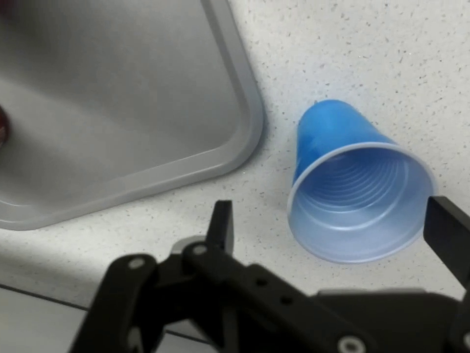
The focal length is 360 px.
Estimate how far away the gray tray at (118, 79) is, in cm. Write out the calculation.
Physical size ≈ 21.8 cm
Opposite edges: (8, 114), (263, 114)
Size in the image = 263 − 8 = 255 px
Depth = focal length × physical size ÷ size in the image = 360 × 21.8 ÷ 255 = 30.8 cm
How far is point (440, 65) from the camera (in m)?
0.293
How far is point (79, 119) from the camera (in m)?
0.309
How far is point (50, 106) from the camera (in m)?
0.303
